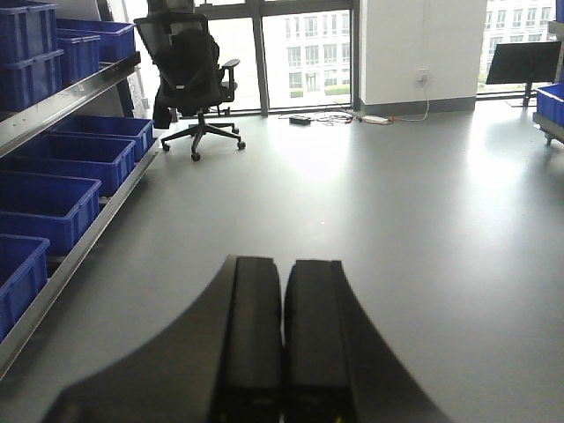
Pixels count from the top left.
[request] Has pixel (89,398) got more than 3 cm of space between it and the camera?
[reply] yes
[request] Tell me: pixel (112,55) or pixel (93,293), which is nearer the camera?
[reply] pixel (93,293)
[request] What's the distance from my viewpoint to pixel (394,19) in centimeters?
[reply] about 345 cm
